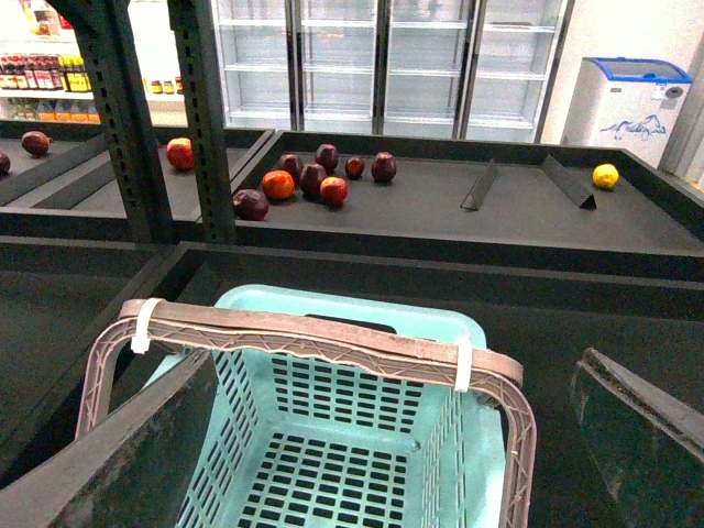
(1) Determine whether the handle is within 9.1 centimeters of the end-effector fingertips. Format: JSON
Solution: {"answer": false}
(2) How far does the hand have to reach forward to get level with the basket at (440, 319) in centimeters? Format: JSON
Solution: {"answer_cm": 31.6}
(3) Does the basket appear on the left or right relative to the tool tip? Format: JSON
Solution: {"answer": "right"}
